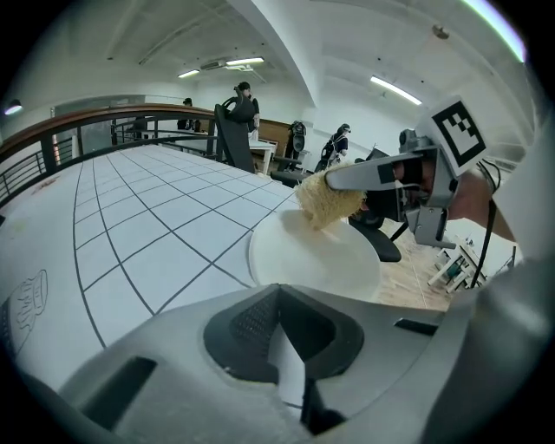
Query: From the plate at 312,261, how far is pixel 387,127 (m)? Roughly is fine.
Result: ~5.09 m
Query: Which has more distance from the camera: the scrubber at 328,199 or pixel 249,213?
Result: pixel 249,213
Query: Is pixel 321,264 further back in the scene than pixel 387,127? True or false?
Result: false
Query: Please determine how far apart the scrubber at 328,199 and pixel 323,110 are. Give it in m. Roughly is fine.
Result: ~4.76 m
